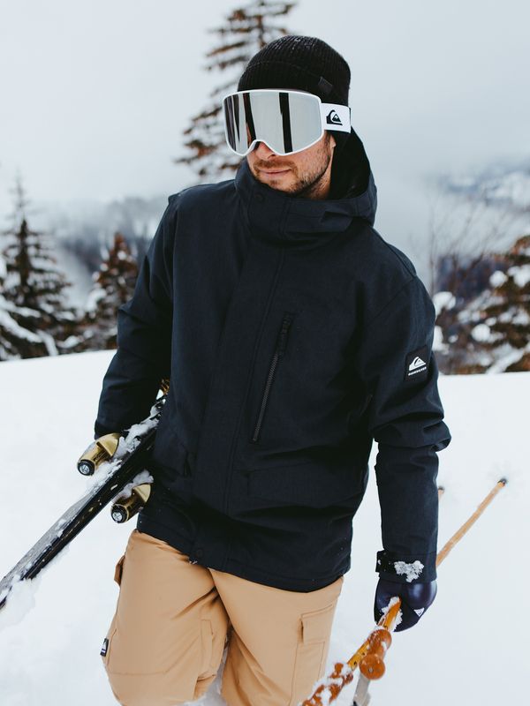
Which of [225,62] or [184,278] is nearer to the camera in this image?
[184,278]

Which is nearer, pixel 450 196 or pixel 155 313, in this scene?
pixel 155 313

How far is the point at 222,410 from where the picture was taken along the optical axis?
1.95 metres

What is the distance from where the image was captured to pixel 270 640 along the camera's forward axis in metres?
2.11

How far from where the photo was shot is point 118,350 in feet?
8.00

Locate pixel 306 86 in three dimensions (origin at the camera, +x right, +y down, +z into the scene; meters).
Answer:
(0.14, -0.89, 1.83)

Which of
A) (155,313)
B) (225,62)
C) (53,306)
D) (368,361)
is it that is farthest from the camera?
(53,306)

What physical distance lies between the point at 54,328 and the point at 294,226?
88.2 feet

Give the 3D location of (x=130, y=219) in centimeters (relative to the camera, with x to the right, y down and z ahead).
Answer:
(-1823, -1811, 7400)

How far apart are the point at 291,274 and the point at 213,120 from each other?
727 inches

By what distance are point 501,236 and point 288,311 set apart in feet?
68.9

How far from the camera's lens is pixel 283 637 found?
2.12 m

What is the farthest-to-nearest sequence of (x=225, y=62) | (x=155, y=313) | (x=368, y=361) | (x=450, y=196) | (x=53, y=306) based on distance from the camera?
(x=53, y=306)
(x=450, y=196)
(x=225, y=62)
(x=155, y=313)
(x=368, y=361)

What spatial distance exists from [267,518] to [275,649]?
0.54 meters

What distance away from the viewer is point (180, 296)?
2.10m

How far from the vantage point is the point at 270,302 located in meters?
1.89

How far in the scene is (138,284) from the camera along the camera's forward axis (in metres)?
2.41

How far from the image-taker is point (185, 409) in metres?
2.08

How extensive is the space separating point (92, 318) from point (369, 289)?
28.5 metres

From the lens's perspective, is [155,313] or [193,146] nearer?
[155,313]

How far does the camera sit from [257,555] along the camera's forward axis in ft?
6.81

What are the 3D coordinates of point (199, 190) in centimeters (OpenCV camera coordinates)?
(-26, -65, 218)

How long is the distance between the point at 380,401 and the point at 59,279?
26955 mm
